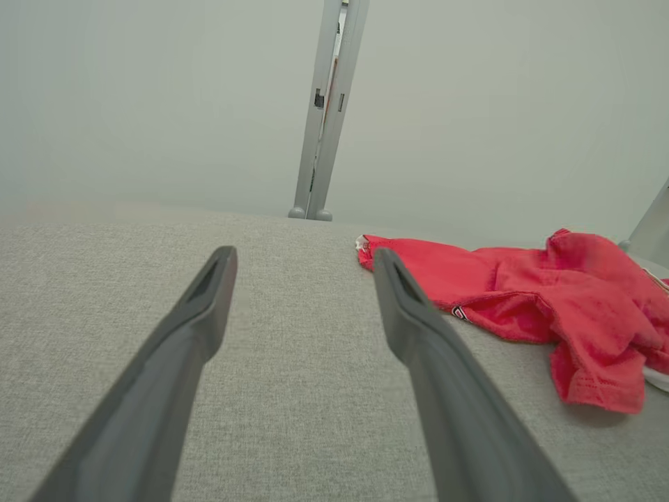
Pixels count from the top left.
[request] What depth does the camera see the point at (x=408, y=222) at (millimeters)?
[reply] About 894 mm.
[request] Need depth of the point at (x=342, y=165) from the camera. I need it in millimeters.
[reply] About 780 mm.
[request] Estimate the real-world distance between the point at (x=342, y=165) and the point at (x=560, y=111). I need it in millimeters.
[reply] About 517 mm.
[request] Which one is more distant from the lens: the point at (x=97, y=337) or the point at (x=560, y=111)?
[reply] The point at (x=560, y=111).
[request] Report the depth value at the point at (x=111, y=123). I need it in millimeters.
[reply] About 620 mm.
